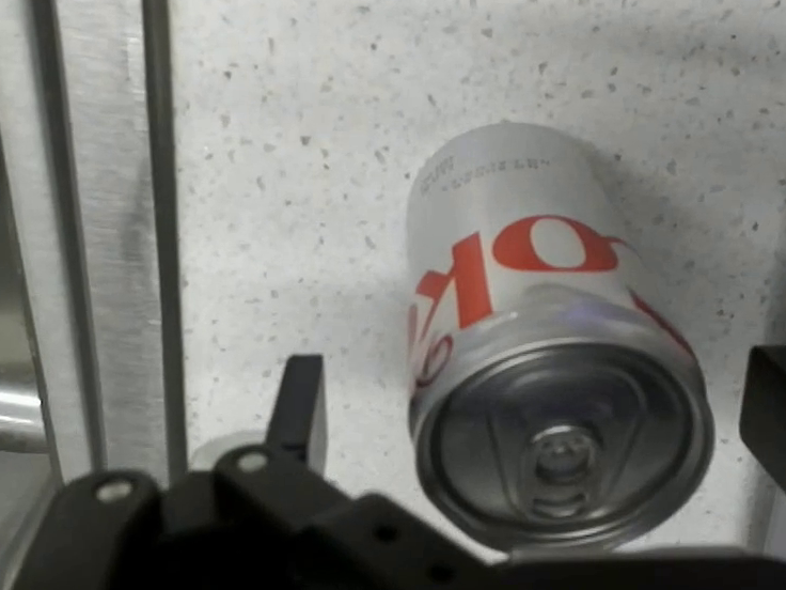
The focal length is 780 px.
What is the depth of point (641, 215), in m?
0.232
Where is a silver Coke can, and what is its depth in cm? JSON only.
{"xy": [552, 335], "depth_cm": 13.1}
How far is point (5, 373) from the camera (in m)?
0.412
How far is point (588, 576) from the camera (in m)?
0.091
